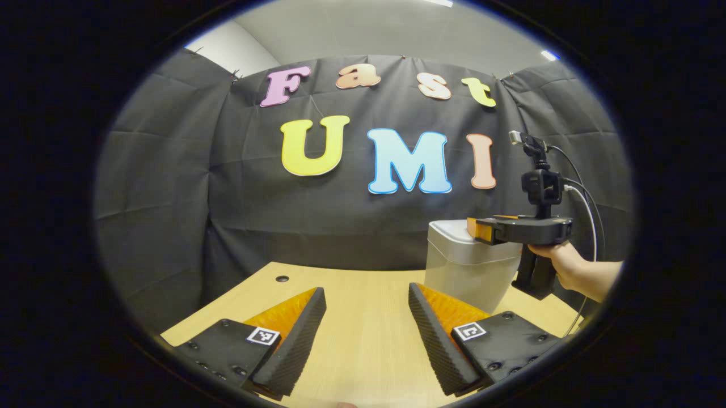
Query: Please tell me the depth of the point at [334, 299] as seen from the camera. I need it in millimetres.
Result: 572 millimetres
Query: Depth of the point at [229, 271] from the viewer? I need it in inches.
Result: 35.3 inches
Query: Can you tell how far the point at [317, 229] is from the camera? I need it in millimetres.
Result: 823 millimetres
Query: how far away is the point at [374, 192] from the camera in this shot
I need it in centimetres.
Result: 79.0 centimetres
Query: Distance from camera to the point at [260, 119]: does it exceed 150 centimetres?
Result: No
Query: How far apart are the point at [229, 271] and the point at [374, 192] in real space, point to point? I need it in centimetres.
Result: 108.1 centimetres
